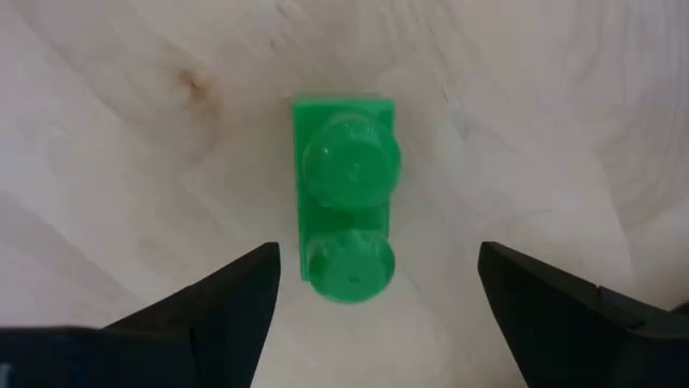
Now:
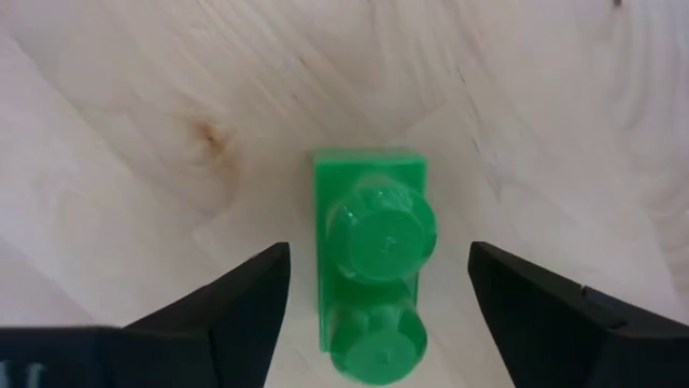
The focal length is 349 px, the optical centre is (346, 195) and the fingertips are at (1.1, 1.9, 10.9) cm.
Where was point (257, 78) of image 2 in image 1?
[239, 28]
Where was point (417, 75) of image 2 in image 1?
[388, 25]
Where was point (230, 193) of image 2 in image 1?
[214, 137]
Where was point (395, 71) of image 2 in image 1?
[368, 21]
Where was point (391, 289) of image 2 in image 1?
[362, 215]
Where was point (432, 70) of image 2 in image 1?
[402, 20]
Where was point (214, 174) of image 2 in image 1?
[198, 119]
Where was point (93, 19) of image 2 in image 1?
out of view
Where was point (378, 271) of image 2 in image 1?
[349, 197]
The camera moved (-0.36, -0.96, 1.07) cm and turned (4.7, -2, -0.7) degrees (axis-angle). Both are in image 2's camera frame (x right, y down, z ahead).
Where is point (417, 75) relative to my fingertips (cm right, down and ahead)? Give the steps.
In image 1: (388, 25)
Lens distortion: small
With the camera's turn undone = (388, 25) rotated by (-4.7, 2, 0.7) degrees = (401, 59)
Parallax in x = 401 - 417 = -16 px
Pixels from centre = 401 - 346 = 55 px
Depth = (focal length * move right - pixels from centre * move ahead) / parallax = (349 * (-0.36) - 55 * 1.07) / (-16) = (-125.64 - 58.85) / (-16) = -184.49 / (-16) = 11.5 cm
Right of the camera = (x - centre x) * depth / focal length = (417 - 346) * 11.5 / 349 = 2.3 cm
Down from the camera = (y - centre y) * depth / focal length = (75 - 195) * 11.5 / 349 = -4.0 cm
From the fingertips = (right, down, depth) - fingertips = (2.3, -4.0, 11.5) - (1.1, 1.9, 10.9) = (1.2, -5.9, 0.6) cm
Between the fingers? no
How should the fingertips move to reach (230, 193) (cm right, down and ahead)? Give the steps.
In image 1: (214, 137)
Lens distortion: small
With the camera's turn undone = (214, 137) rotated by (-4.7, 2, 0.7) degrees = (230, 165)
Parallax in y = 165 - 193 = -28 px
Pixels from centre = 165 - 195 = -30 px
Depth = (focal length * move down - pixels from centre * move ahead) / parallax = (349 * (-0.96) - (-30) * 1.07) / (-28) = (-335.04 - (-32.1)) / (-28) = -302.94 / (-28) = 10.8 cm
Right of the camera = (x - centre x) * depth / focal length = (230 - 346) * 10.8 / 349 = -3.6 cm
Down from the camera = (y - centre y) * depth / focal length = (193 - 195) * 10.8 / 349 = -0.1 cm
From the fingertips = (right, down, depth) - fingertips = (-3.6, -0.1, 10.8) - (1.1, 1.9, 10.9) = (-4.7, -2.0, -0.1) cm
Between the fingers? no
